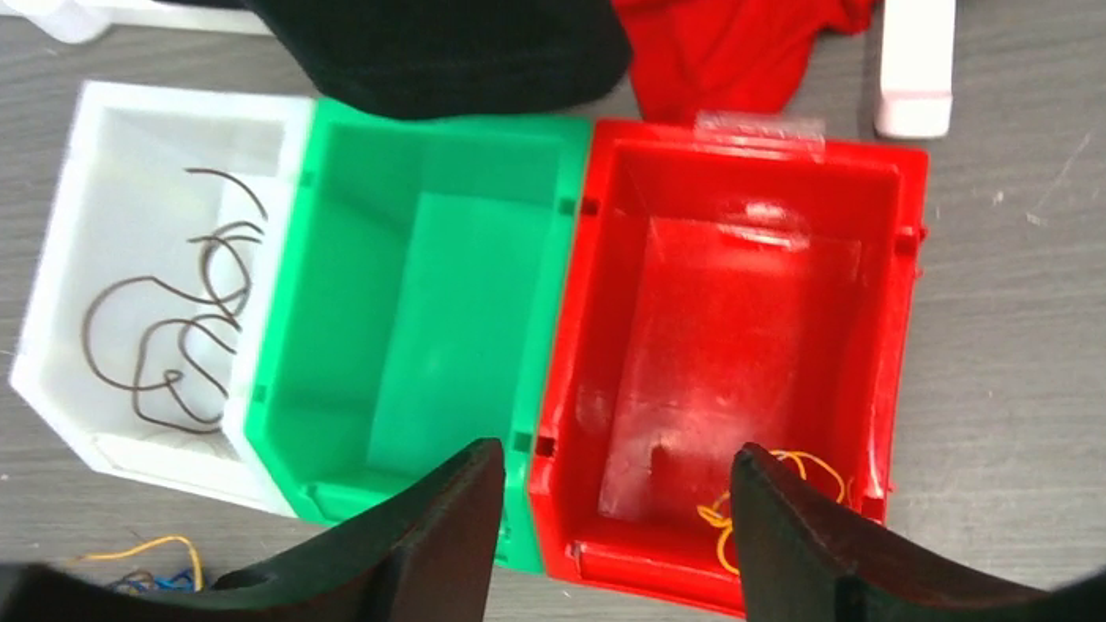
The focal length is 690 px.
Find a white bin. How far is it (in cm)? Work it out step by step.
Location: (134, 204)
Edges: (149, 481), (179, 91)
Span in the image = √((179 − 149)² + (481 − 91)²) = 391 px
Physical span ≈ 18.2 cm
Depth = focal length × physical span / span in the image = 690 × 18.2 / 391 = 32.1 cm
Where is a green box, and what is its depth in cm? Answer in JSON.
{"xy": [404, 359], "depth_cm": 34.1}
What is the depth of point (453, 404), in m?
0.335
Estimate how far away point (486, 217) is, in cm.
34.2
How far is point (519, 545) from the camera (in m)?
0.272
